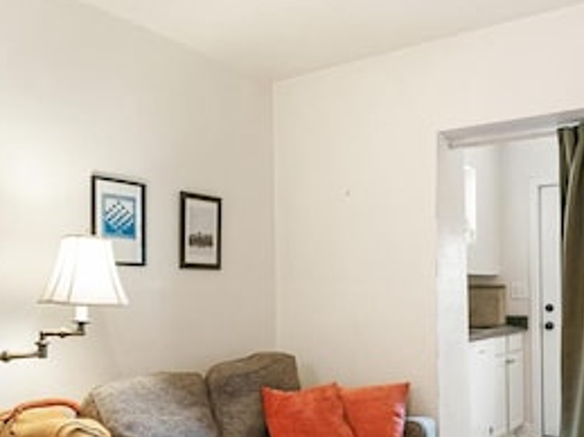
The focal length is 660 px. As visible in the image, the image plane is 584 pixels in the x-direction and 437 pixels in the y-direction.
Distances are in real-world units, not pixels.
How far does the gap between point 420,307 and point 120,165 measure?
1.73 meters

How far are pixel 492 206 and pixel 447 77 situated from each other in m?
2.43

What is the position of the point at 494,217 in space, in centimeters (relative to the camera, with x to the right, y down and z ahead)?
(173, 2, 581)

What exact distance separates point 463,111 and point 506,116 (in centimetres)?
22

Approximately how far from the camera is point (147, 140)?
3.35m

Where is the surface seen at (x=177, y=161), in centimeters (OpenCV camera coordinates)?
(-61, -29, 352)

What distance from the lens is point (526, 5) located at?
3258mm

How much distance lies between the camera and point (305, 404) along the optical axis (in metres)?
3.26

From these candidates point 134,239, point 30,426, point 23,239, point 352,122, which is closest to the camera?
point 30,426

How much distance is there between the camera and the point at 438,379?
3.48m

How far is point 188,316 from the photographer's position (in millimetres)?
3487

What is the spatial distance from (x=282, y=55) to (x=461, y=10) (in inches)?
39.5

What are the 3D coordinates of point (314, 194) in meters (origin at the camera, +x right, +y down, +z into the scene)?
(0.13, -0.13, 4.04)

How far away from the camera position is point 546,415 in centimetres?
554

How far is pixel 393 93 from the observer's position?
3791 mm

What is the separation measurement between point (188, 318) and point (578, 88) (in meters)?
2.21

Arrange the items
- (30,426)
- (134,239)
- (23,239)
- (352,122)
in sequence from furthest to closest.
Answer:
(352,122) → (134,239) → (23,239) → (30,426)

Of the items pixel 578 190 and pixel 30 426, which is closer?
pixel 30 426

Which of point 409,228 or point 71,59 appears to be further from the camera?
point 409,228

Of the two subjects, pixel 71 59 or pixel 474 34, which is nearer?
pixel 71 59

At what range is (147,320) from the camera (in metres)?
3.25

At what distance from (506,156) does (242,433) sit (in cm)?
384

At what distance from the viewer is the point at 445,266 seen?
3618 mm
